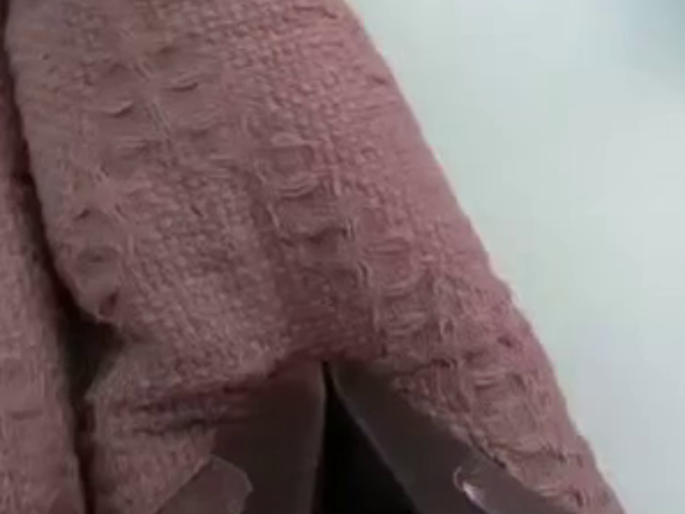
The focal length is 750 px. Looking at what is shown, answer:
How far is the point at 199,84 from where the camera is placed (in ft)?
0.360

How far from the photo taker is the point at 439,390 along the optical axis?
0.101 meters

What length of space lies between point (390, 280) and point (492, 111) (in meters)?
0.064

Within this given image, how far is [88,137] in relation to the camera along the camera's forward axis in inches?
4.43

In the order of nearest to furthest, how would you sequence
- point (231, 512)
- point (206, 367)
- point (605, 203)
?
point (231, 512) → point (206, 367) → point (605, 203)

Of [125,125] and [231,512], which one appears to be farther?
[125,125]

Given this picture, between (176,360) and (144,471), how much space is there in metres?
0.016

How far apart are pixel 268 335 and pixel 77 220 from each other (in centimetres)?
3.6

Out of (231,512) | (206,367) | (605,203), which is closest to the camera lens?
(231,512)

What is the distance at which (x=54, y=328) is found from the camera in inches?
4.50

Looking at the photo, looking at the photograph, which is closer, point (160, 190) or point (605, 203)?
point (160, 190)

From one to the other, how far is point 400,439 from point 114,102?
0.223ft

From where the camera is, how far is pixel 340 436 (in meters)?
0.088

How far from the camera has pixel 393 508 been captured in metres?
0.071

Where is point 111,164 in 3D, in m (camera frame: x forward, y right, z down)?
(0.110, -0.035, -0.014)

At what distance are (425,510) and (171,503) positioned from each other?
22mm

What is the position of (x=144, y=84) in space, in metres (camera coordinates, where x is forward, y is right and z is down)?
(0.111, -0.030, -0.026)

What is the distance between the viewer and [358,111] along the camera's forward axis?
11.0 cm

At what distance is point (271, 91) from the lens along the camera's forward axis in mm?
109

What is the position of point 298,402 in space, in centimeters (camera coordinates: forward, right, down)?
(8.9, -0.5, 1.7)

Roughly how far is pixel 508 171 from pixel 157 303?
76 mm

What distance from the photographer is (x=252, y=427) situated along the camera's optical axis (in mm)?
81
